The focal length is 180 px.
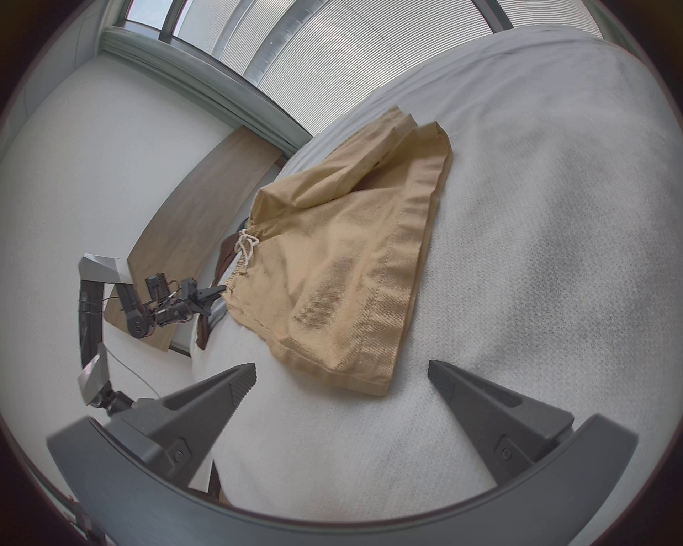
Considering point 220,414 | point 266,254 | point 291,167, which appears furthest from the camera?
point 291,167

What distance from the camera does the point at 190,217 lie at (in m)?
0.811

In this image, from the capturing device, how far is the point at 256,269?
0.365 metres

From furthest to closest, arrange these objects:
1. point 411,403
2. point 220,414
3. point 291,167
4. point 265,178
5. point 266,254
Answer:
point 265,178, point 291,167, point 266,254, point 411,403, point 220,414

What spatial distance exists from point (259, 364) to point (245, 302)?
0.513 feet

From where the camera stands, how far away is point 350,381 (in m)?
0.096

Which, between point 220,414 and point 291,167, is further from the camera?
point 291,167

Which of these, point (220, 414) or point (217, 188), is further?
point (217, 188)

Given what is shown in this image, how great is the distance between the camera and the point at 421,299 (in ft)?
0.329

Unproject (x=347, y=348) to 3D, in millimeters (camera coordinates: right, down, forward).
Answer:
(4, 43, 102)

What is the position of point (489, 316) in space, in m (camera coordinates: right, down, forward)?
(0.068, 0.020, 0.069)

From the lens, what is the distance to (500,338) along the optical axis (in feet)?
0.202

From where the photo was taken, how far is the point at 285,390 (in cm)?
14.1

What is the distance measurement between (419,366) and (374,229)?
0.115 meters

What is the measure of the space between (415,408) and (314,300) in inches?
3.66

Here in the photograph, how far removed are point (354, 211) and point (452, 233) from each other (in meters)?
0.101

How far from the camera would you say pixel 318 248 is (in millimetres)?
199

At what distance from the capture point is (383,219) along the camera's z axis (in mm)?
154

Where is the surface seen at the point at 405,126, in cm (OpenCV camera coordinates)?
(6.3, -14.4, 14.5)

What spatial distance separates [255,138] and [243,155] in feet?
0.695

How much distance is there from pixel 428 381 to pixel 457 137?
201 millimetres

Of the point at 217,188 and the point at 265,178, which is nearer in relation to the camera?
the point at 217,188

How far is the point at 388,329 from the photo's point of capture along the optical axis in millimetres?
100
